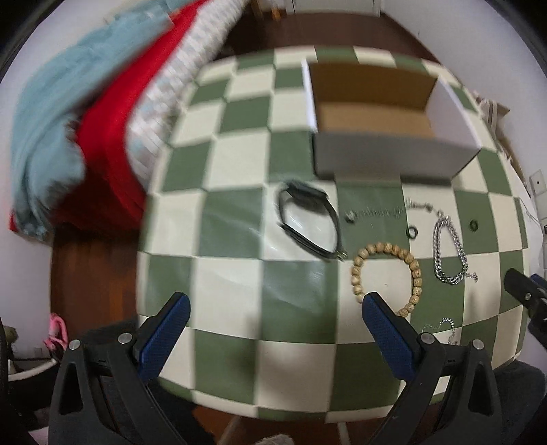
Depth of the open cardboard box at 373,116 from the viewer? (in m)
~0.223 m
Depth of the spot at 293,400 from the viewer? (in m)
~0.165 m
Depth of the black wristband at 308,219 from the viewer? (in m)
~0.209 m
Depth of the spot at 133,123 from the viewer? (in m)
~0.287 m
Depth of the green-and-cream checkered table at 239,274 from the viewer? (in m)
~0.208 m
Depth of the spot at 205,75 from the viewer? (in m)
~0.318 m
